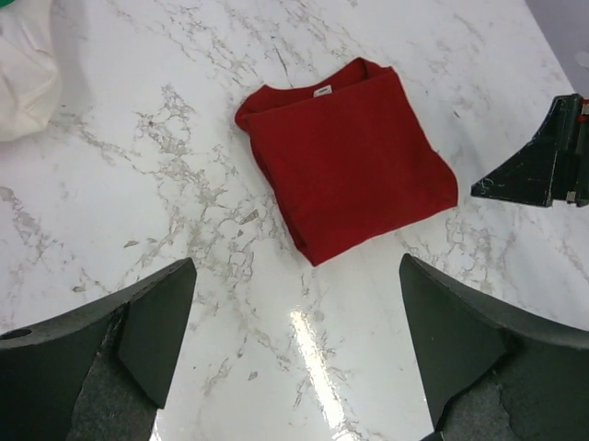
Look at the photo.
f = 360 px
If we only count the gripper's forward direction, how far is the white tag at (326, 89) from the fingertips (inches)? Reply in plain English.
The approach depth from the fingertips to the white tag at (326, 89) is about 13.7 inches.
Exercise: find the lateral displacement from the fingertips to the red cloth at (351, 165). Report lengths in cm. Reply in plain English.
The arm's lateral step to align the jaws with the red cloth at (351, 165) is 6.0 centimetres to the right.
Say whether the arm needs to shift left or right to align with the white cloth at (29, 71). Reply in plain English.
In the photo, the white cloth at (29, 71) is found to the left of the gripper.
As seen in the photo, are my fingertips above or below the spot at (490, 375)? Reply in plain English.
In the photo, the fingertips are above the spot at (490, 375).
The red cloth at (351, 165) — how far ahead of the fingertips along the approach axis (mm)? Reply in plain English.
Along where the gripper points, the separation between its tips and the red cloth at (351, 165) is 228 millimetres.
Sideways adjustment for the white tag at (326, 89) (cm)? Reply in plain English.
Seen from the wrist camera, the white tag at (326, 89) is offset from the fingertips by 3.7 centimetres to the right.
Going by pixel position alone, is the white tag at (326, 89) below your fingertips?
No.
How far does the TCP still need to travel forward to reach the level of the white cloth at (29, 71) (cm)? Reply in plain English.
The remaining forward travel before the fingers are even with the white cloth at (29, 71) is 20.3 centimetres.
